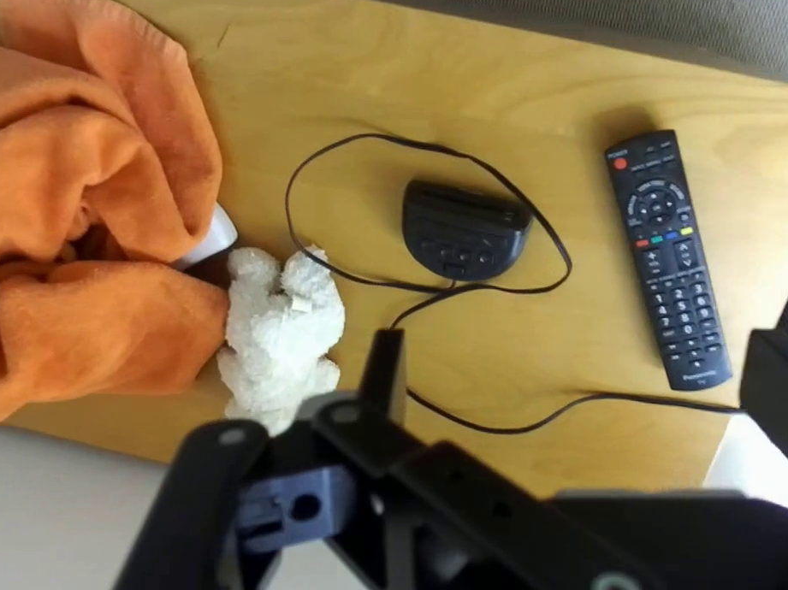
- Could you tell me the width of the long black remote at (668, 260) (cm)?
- 5 centimeters
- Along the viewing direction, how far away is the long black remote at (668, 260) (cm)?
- 46 centimeters
